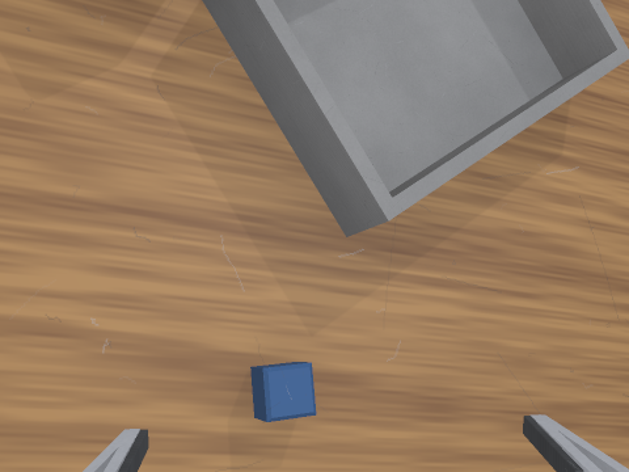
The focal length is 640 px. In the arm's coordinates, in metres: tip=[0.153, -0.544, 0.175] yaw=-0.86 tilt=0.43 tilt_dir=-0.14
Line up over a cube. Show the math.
Cube: pixel (283, 391)
Where the gripper would land: (228, 397)
Error right in the image ≈ 0.014 m
Error up in the image ≈ 0.002 m
Image right, in the arm's axes = (cos(yaw), sin(yaw)) = (cos(-0.86), sin(-0.86)) = (0.652, -0.758)
Image up, in the arm's axes = (-sin(yaw), cos(yaw)) = (0.758, 0.652)
Move = error right × image right + error up × image up = 0.014 × (0.652, -0.758) + 0.002 × (0.758, 0.652) = (0.011, -0.009) m
New position = tip + move = (0.153, -0.544) + (0.011, -0.009) = (0.164, -0.553) m
Distance to move = √(0.011² + (-0.009)²) = 0.014 m
Lined up before moving (within 0.02 m)? 0.014 < 0.02, so yes
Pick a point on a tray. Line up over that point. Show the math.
Tray: pixel (410, 84)
Where the gripper would land: (228, 397)
Error right in the image ≈ 0.077 m
Error up in the image ≈ 0.121 m
Image right, in the arm's axes = (cos(yaw), sin(yaw)) = (cos(-0.86), sin(-0.86)) = (0.652, -0.758)
Image up, in the arm's axes = (-sin(yaw), cos(yaw)) = (0.758, 0.652)
Move = error right × image right + error up × image up = 0.077 × (0.652, -0.758) + 0.121 × (0.758, 0.652) = (0.142, 0.021) m
New position = tip + move = (0.153, -0.544) + (0.142, 0.021) = (0.295, -0.523) m
Distance to move = √(0.142² + 0.021²) = 0.144 m
Lined up before moving (within 0.02 m)? 0.144 ≥ 0.02, so no
